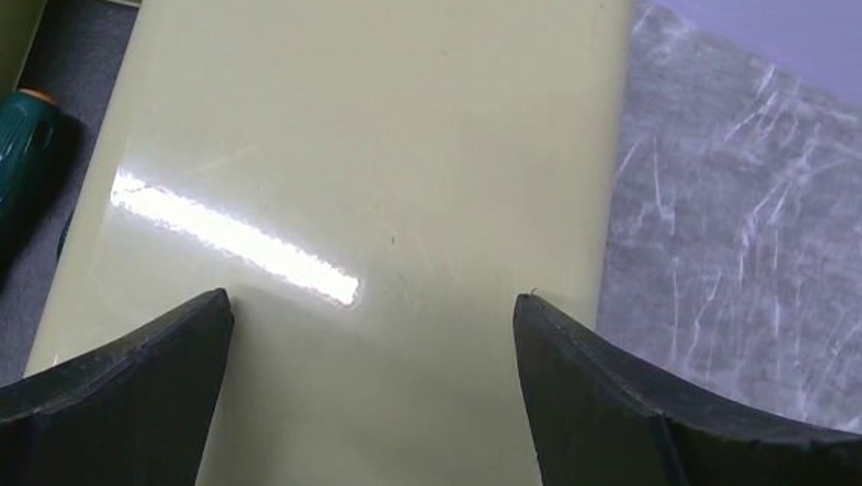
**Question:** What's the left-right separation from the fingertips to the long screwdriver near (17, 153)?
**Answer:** From here, 0.147 m left.

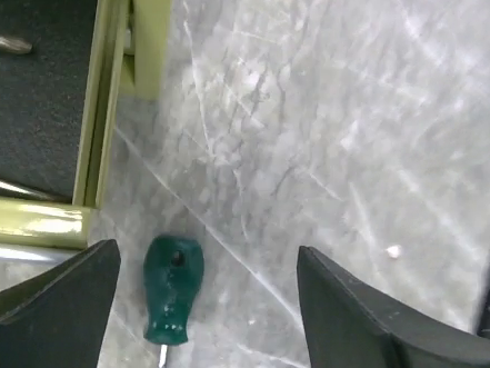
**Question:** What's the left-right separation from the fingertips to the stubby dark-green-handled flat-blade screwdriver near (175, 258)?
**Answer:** From here, 0.020 m left.

